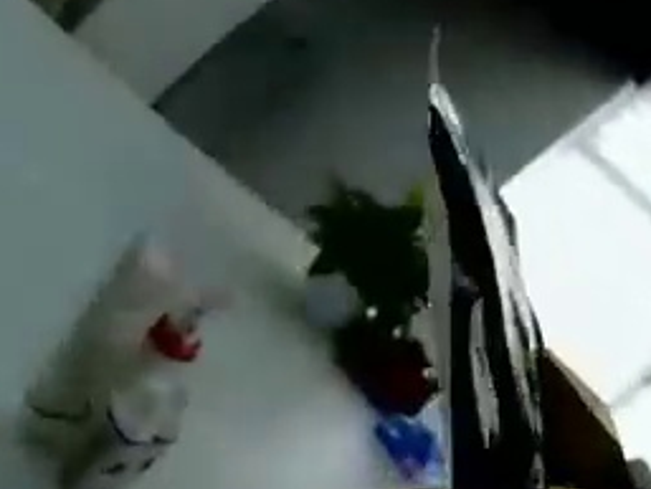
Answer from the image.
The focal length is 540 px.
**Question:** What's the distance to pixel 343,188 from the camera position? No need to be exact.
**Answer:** 117 centimeters

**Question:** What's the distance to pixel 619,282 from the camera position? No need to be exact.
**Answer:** 215 centimeters

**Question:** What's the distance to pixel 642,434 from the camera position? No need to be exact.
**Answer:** 190 centimeters

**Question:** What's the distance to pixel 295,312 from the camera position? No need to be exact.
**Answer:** 110 centimeters

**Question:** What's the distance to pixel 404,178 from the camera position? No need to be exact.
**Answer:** 275 centimeters

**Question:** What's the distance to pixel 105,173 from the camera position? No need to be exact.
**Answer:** 76 centimeters

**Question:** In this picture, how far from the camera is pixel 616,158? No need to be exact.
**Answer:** 234 centimeters

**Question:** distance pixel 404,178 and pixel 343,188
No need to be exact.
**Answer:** 164 centimeters

